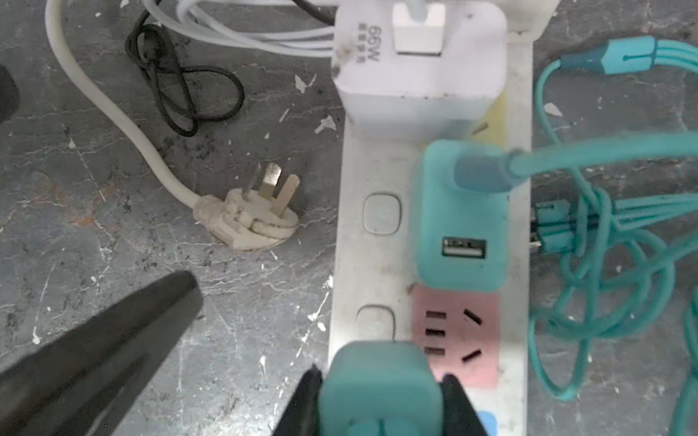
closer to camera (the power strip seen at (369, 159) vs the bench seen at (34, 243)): The power strip.
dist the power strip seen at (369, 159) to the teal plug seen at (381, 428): 9.8 centimetres.
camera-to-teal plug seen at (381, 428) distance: 8.0 centimetres.
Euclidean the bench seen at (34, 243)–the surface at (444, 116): 22.0 centimetres.
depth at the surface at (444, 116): 11.8 centimetres.
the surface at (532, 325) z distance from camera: 16.9 centimetres.
